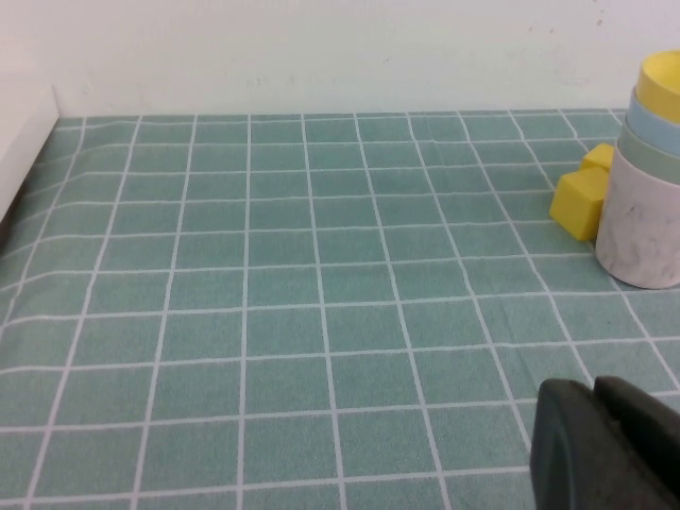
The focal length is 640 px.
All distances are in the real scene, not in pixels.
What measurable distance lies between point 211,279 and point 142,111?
262 millimetres

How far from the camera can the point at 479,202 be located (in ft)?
1.688

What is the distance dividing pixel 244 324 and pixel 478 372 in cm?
14.3

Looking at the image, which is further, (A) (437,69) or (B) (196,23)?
(A) (437,69)

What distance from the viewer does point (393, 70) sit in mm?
612

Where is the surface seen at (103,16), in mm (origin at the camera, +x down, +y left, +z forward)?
(-210, 204, 557)

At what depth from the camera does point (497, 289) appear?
0.431 metres

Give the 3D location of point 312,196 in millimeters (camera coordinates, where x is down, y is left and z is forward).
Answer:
(-53, 24, 513)

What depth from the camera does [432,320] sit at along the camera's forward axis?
405 mm

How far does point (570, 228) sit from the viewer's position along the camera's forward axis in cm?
48.3

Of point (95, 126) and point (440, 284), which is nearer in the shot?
point (440, 284)

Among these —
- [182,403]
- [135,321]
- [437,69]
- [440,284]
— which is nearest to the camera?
[182,403]

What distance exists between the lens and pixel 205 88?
0.606 meters

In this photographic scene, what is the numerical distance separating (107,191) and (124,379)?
0.201 metres

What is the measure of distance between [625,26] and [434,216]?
11.34 inches

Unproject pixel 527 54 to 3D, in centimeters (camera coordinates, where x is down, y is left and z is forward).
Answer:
(-19.6, -17.5, 61.5)

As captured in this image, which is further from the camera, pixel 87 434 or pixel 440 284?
pixel 440 284

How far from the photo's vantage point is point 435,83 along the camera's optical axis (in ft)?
2.050

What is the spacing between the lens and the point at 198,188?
1.692 ft

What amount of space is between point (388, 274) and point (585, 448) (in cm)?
35.2

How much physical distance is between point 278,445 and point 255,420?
0.067 ft

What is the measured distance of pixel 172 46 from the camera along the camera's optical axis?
1.898ft

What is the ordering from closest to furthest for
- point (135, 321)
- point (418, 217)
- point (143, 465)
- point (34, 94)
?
point (143, 465) < point (135, 321) < point (418, 217) < point (34, 94)
